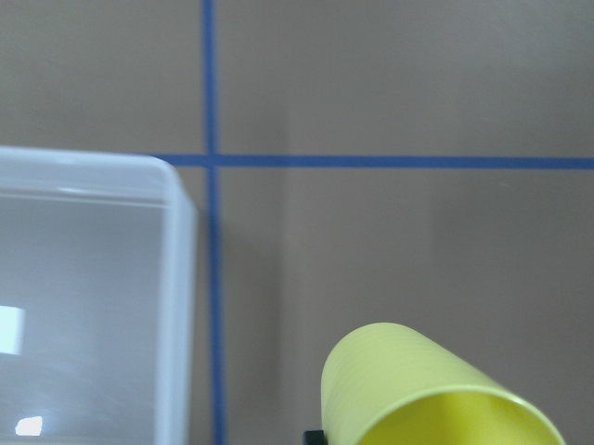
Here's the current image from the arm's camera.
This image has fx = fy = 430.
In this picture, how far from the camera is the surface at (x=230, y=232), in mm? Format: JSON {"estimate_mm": 356}
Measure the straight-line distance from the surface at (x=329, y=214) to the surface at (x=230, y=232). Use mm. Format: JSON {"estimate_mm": 83}
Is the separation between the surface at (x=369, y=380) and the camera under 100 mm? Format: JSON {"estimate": false}
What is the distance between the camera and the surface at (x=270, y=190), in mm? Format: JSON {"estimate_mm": 360}
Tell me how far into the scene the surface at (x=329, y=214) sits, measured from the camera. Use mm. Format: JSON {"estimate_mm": 359}
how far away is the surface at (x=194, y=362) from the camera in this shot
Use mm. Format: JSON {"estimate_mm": 348}
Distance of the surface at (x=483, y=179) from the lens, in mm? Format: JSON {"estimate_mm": 363}
